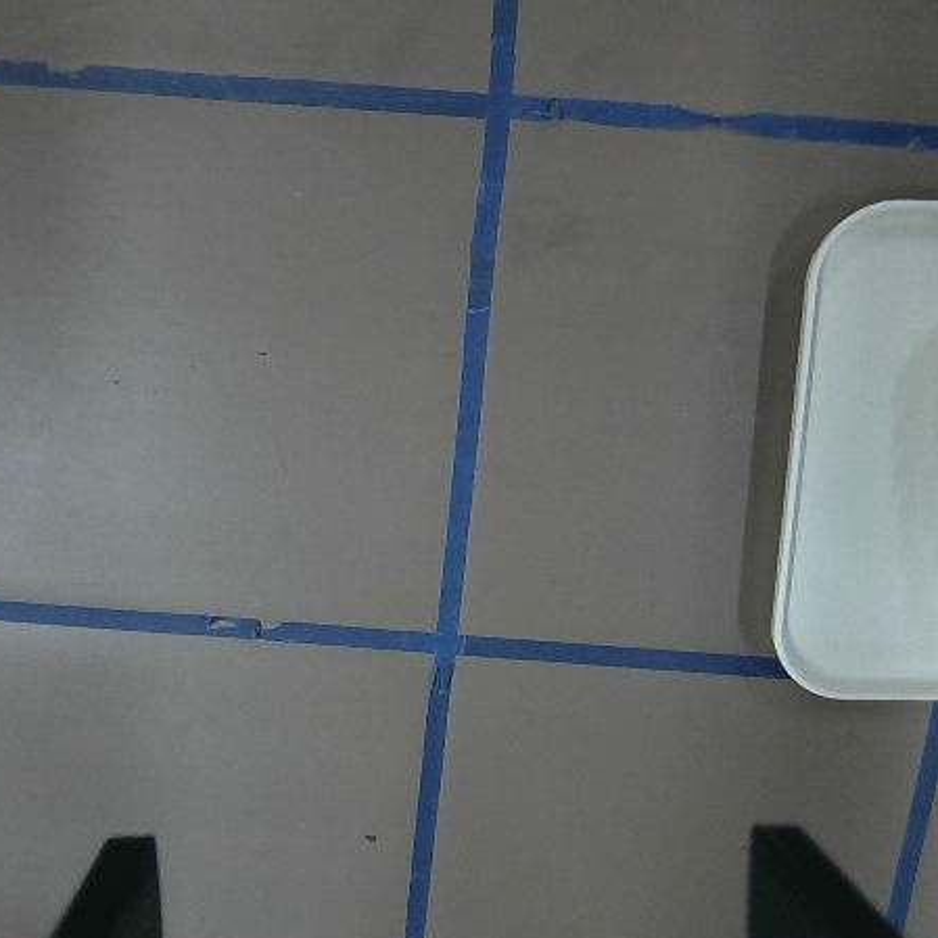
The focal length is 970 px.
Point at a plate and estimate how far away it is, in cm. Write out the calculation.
Pixel: (888, 615)
Opposite edges: (906, 201), (906, 698)
Span in the image = 698 - 201 = 497 px
Actual span: about 22.3 cm
Distance from the camera = focal length * actual span / span in the image = 970 * 22.3 / 497 = 43.5 cm
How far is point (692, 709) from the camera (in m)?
0.459
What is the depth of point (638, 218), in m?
0.414
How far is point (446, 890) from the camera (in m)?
0.482
